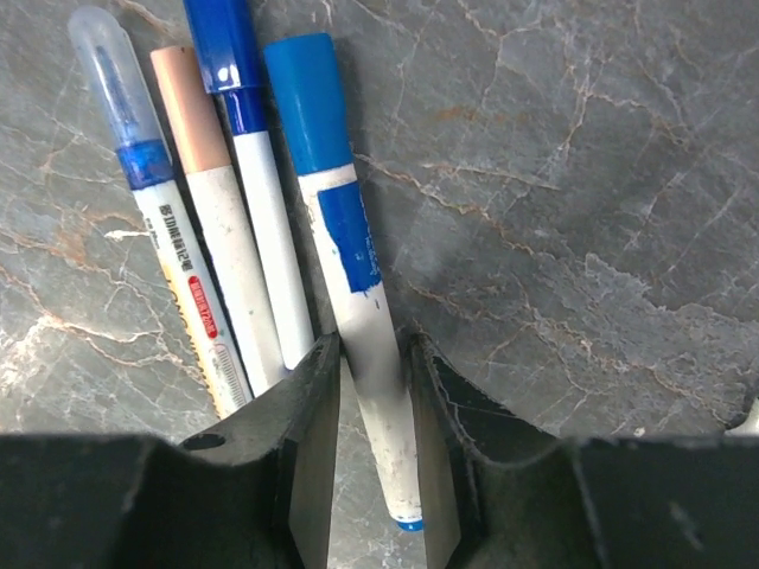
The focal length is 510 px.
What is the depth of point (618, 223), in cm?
13.6
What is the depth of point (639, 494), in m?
0.03
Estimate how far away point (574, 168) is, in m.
0.13
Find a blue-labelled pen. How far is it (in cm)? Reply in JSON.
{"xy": [301, 65], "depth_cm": 11.8}
